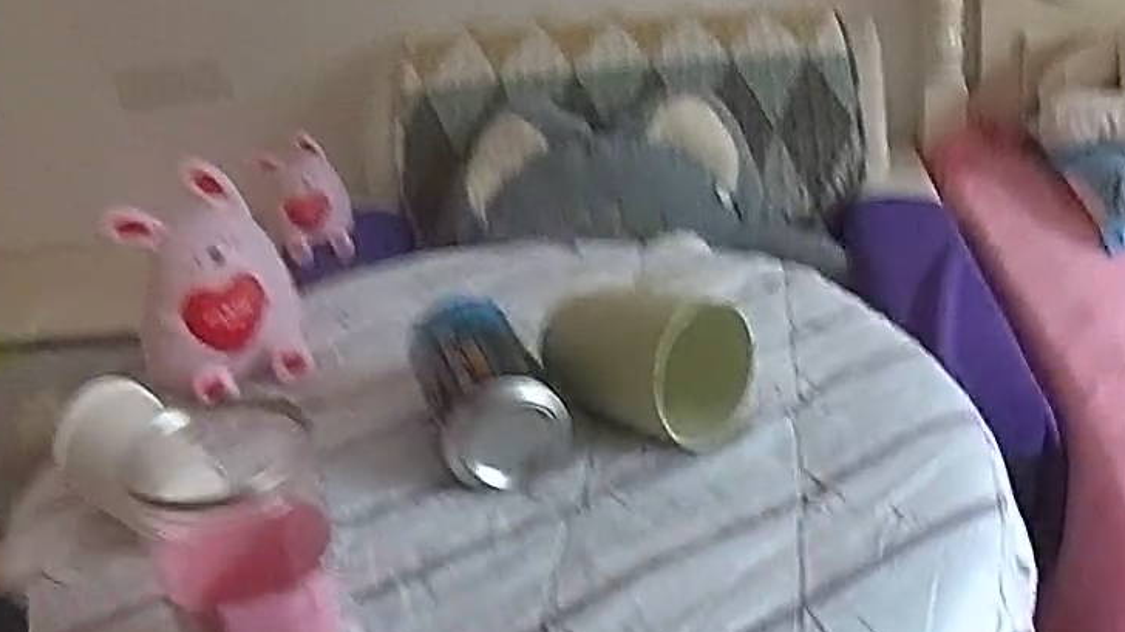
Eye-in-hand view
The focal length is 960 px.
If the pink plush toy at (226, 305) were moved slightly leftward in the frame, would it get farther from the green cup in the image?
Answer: Yes.
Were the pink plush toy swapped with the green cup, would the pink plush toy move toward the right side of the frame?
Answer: Yes.
